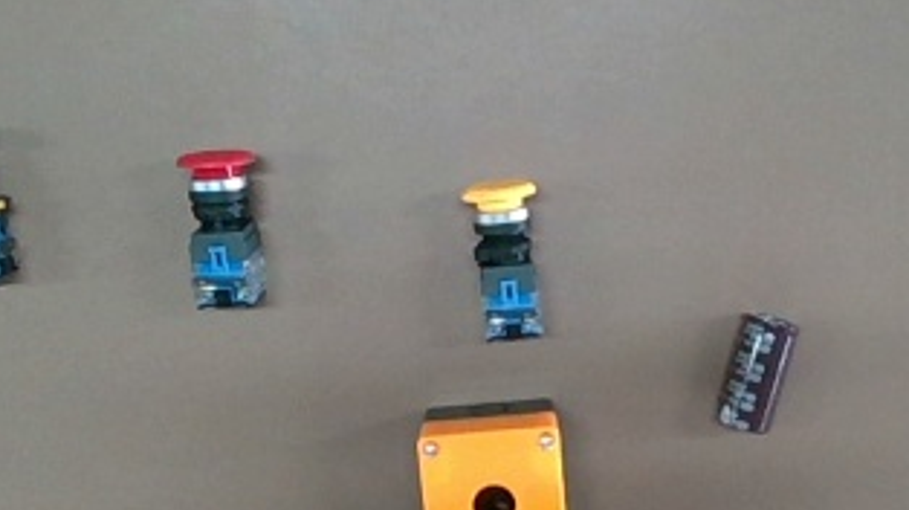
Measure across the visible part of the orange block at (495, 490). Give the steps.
True span ~ 7.0 cm
Endpoints: (423, 496), (562, 485)
Apparent span = sqrt((562 - 423)**2 + (496 - 485)**2) = 139 px
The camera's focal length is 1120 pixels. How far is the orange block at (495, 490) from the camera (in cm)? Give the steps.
Depth = focal length * true span / apparent span = 1120 * 7.0 / 139 = 56.4 cm
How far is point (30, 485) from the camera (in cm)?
62.2
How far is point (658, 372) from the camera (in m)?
0.624
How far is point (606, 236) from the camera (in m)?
0.607
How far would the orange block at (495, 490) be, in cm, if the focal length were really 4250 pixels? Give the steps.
Depth = focal length * true span / apparent span = 4250 * 7.0 / 139 = 214.0 cm
